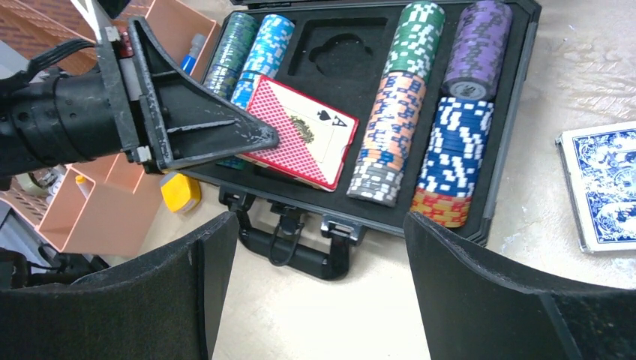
the surface at (454, 325) z-depth: 9.5 centimetres
the surface at (421, 31) z-depth: 26.3 centimetres
the surface at (409, 131) depth from viewpoint: 24.9 centimetres
3D distance between the surface at (514, 26) and the surface at (406, 150): 12.3 centimetres
depth to the surface at (593, 275): 23.1 centimetres
estimated depth of the surface at (406, 150): 24.8 centimetres
range the surface at (409, 131) to the surface at (593, 275): 16.8 centimetres
depth of the surface at (514, 26): 24.3 centimetres
